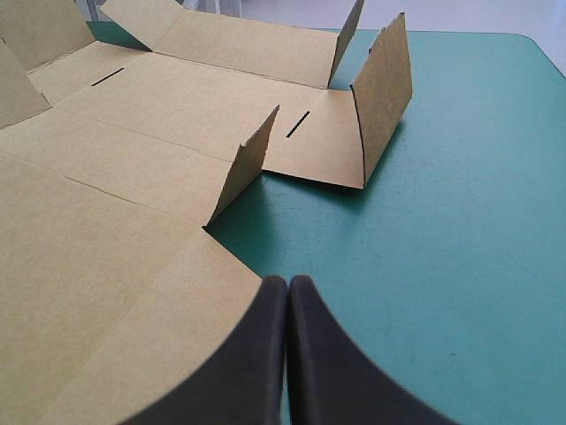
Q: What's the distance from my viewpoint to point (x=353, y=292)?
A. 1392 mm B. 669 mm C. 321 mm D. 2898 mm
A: C
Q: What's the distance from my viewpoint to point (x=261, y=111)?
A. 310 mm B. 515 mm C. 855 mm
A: B
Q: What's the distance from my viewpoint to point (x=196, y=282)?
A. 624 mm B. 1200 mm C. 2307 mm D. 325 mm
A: D
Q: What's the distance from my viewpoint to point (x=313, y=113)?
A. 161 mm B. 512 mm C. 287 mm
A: B
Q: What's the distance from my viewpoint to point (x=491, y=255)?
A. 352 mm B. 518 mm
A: A
